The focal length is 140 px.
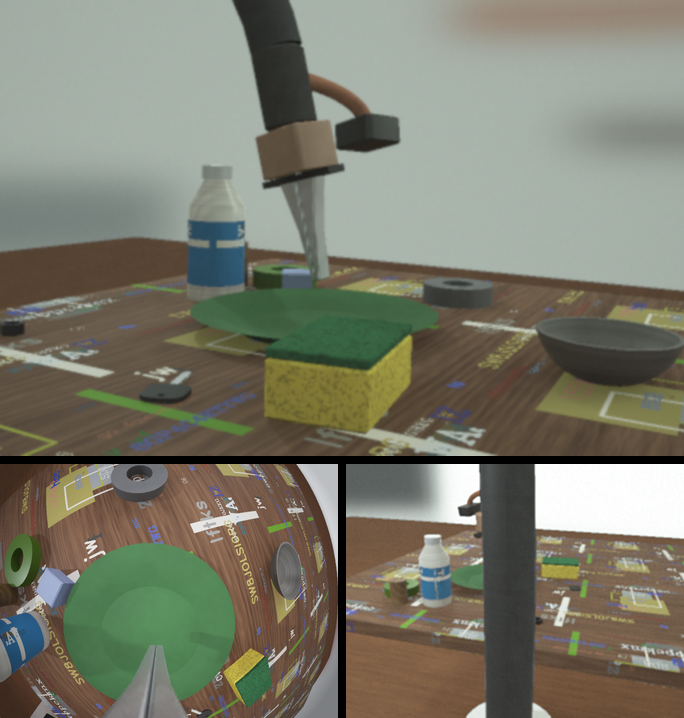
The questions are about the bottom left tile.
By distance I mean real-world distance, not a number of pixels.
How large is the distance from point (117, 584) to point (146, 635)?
0.064m

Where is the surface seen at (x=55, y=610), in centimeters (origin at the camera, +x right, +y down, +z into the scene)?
(-14.0, 2.4, 12.7)

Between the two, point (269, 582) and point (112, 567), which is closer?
point (112, 567)

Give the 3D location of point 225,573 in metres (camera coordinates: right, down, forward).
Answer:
(0.072, -0.022, 0.166)

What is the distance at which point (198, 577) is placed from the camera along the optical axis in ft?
0.476

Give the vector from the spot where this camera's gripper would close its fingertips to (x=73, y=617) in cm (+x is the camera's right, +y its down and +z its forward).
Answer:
(-9.1, -2.3, 1.0)

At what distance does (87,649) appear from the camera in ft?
0.416

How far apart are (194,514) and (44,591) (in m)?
0.194

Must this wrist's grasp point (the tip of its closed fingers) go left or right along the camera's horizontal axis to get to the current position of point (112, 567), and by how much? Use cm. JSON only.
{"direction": "left", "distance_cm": 4.5}

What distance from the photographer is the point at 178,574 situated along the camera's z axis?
0.469 feet

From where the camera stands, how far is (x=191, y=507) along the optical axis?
15.4 centimetres

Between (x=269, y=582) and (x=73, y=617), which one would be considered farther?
(x=269, y=582)

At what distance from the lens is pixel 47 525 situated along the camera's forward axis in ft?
0.387

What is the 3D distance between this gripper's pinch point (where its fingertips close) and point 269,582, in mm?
201

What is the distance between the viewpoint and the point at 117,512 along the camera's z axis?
13.7 cm

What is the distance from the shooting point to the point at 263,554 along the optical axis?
179 mm

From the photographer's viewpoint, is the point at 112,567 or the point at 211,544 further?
the point at 211,544

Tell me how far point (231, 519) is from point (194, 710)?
12.08 inches

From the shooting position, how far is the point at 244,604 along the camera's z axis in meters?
0.174

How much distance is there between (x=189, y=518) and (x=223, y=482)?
10.6 cm

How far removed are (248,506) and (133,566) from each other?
207 millimetres

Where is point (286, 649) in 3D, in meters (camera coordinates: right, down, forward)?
(0.263, 0.131, 0.208)

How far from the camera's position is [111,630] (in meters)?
0.139

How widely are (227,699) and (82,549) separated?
0.327 m
